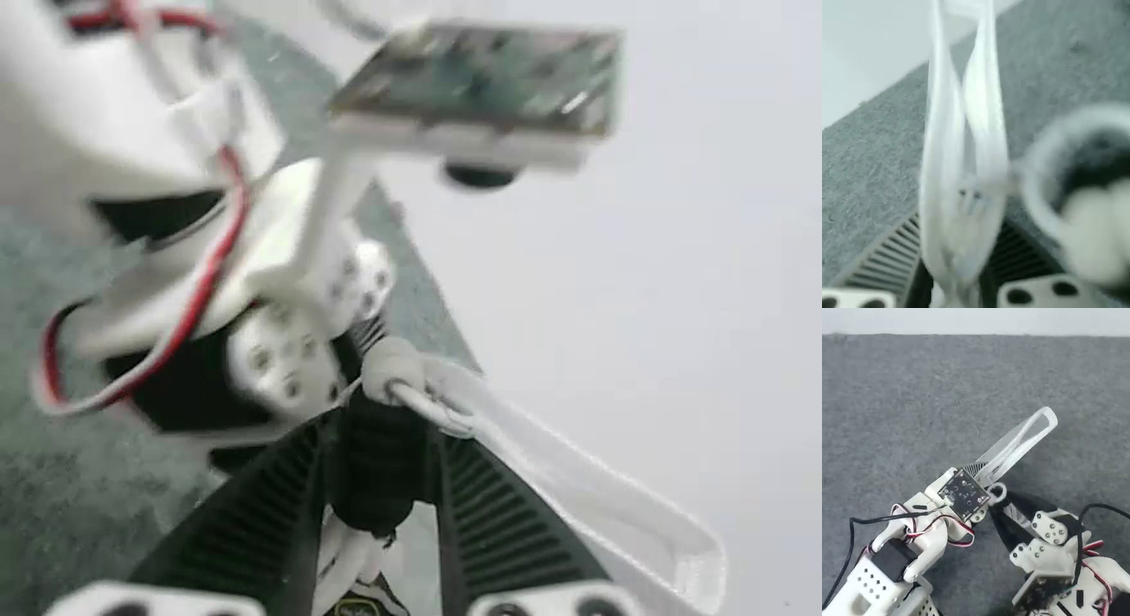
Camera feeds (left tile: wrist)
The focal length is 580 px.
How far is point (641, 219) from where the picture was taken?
49.8 centimetres

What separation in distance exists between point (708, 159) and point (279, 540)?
0.486m

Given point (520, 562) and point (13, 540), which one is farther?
point (13, 540)

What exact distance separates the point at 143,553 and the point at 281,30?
2.039 ft

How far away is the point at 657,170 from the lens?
495mm

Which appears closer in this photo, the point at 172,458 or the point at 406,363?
the point at 406,363

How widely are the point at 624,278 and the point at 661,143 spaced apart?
11.8 centimetres

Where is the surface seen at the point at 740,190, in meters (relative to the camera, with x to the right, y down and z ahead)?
(0.250, -0.093, 0.459)

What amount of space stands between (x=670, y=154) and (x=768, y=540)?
0.310 meters

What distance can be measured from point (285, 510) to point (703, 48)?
527mm

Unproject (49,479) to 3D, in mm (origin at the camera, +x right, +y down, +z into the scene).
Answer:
(-162, 74, 251)

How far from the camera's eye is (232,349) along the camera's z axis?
0.118m

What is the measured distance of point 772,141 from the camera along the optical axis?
45.1 cm

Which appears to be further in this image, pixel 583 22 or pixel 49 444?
pixel 583 22

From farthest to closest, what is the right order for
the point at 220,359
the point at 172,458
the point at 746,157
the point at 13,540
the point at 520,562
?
the point at 746,157
the point at 172,458
the point at 13,540
the point at 220,359
the point at 520,562

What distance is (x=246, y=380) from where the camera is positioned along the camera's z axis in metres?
0.120

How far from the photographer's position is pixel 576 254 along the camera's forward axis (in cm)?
52.7

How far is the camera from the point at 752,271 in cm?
44.8

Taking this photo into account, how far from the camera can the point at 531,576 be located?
0.084 metres

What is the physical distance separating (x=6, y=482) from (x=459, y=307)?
0.414m

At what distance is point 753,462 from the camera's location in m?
0.433

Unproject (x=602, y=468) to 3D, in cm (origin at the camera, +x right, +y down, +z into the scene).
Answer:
(15.2, 13.6, 49.2)

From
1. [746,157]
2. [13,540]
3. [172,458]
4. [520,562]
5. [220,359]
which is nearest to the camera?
[520,562]
